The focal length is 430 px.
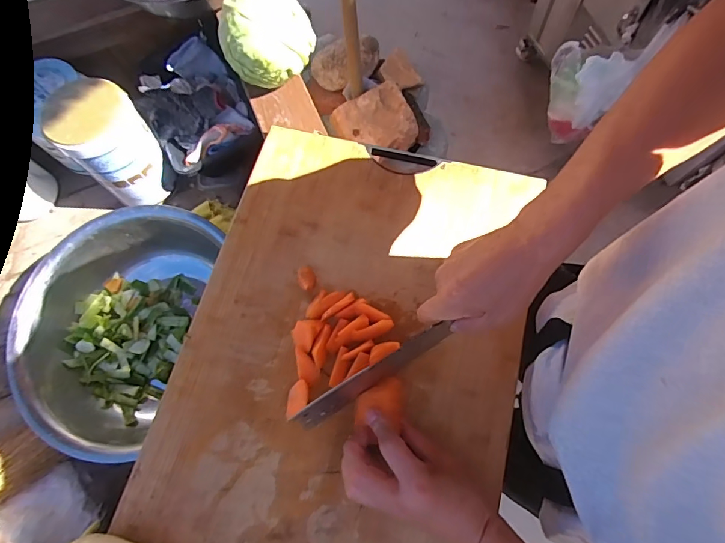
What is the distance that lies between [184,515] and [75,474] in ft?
1.039

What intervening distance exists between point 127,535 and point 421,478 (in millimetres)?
291

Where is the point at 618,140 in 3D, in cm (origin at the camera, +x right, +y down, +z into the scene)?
(18.1, -9.2, 30.2)

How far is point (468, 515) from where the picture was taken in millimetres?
355

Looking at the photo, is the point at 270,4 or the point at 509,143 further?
the point at 509,143

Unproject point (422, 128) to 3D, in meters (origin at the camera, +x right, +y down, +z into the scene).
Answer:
(0.142, -0.340, 1.016)

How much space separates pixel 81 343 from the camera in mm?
646

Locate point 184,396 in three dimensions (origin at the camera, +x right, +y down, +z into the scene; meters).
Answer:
(-0.189, 0.133, 0.454)

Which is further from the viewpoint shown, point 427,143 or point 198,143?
point 427,143

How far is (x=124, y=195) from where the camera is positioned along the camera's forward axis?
729 mm

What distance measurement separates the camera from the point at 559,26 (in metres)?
1.296

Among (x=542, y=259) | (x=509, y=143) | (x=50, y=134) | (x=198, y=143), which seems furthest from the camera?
(x=509, y=143)

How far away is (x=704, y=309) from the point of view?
0.234m

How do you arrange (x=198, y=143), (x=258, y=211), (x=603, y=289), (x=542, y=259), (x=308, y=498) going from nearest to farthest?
(x=542, y=259), (x=603, y=289), (x=308, y=498), (x=258, y=211), (x=198, y=143)

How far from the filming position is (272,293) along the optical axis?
48.9 cm

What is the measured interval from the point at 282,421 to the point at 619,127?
15.48 inches

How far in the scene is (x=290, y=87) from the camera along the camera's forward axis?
603mm

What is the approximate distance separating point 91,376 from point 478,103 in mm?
1371

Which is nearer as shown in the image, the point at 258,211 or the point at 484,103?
the point at 258,211

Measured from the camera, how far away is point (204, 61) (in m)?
0.765

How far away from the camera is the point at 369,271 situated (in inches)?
19.29

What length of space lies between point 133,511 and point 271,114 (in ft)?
1.619

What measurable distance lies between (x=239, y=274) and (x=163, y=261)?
26.9 cm
